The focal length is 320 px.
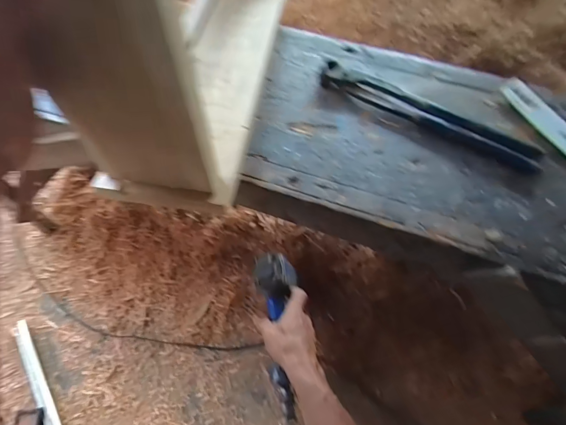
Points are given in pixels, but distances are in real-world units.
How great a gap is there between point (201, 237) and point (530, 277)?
1.720 ft

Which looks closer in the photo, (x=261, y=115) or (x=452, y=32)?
(x=261, y=115)

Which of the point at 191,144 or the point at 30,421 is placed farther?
the point at 30,421

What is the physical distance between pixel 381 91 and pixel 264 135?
0.145m

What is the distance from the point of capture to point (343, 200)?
0.992 feet

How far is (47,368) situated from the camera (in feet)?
2.119

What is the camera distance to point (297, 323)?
19.63 inches

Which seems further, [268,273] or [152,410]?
[152,410]

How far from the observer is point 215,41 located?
0.396 m

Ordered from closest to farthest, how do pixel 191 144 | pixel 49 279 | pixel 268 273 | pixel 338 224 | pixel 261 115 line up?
pixel 191 144, pixel 338 224, pixel 261 115, pixel 268 273, pixel 49 279

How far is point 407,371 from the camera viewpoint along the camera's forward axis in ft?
2.092

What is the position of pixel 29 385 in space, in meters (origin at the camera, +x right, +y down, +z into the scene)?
(-0.487, 0.331, 0.624)

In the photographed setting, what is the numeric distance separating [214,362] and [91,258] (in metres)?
0.375

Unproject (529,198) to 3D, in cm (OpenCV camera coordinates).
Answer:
(23.7, -1.3, 31.2)

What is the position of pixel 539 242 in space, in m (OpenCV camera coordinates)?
(0.227, 0.026, 0.287)

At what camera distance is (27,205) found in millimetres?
659

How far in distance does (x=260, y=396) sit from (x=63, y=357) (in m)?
0.406

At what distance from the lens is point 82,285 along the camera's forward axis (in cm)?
72.7

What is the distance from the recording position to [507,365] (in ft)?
1.838

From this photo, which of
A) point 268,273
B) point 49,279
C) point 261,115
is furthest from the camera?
point 49,279

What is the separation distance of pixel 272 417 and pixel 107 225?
1.739 ft

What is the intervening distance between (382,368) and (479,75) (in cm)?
53.4

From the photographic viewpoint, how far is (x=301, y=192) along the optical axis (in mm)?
304
